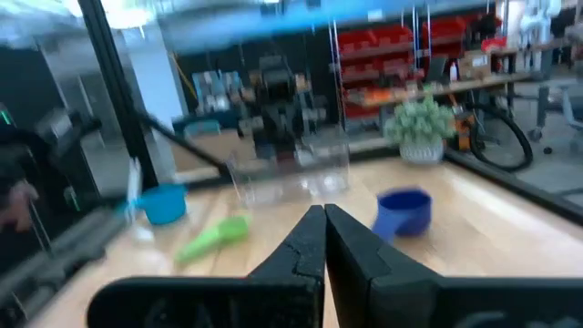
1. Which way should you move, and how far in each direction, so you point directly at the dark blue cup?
Right 133 millimetres / down 143 millimetres.
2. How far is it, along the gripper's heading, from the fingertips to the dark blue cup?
242 millimetres.
